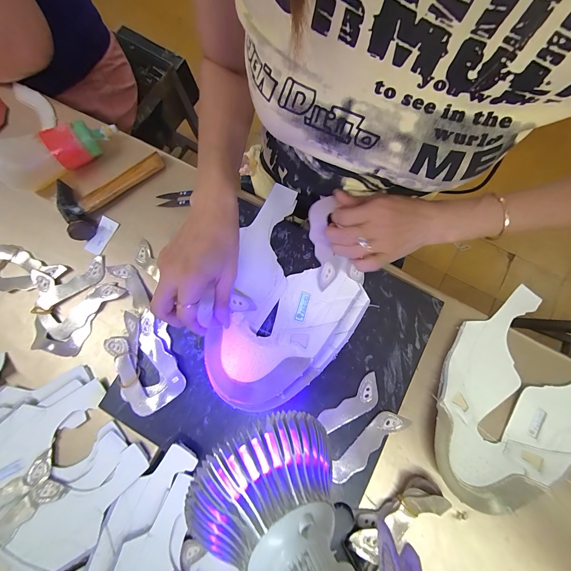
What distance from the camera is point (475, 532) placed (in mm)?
306

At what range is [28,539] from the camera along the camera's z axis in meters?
0.30

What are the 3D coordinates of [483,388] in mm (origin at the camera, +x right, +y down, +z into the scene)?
(236, 124, 331)

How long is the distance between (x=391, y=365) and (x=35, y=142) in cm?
53.3

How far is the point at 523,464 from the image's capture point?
311 millimetres

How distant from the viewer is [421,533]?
312mm

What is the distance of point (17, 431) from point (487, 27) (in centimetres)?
55.5

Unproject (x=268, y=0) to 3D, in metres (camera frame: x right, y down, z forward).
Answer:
(-0.011, -0.188, 0.183)

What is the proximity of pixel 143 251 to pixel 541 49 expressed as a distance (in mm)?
413

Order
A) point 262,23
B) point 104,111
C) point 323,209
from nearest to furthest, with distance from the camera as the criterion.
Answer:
point 262,23
point 323,209
point 104,111

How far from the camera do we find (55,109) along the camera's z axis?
430mm

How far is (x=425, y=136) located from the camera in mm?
198

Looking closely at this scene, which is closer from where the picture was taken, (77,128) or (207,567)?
(207,567)

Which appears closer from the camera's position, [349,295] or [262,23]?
[262,23]

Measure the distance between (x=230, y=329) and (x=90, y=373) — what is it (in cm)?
19.9

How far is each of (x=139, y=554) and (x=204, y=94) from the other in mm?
516

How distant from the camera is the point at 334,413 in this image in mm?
314

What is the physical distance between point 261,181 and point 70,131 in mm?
264

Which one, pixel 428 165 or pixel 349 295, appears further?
pixel 349 295

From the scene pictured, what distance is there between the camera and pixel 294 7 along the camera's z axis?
162 mm

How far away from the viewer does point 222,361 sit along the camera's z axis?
0.30 m

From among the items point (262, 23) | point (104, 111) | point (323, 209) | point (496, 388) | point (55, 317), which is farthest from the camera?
point (104, 111)

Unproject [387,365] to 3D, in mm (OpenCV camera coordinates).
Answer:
(119, 94, 324)
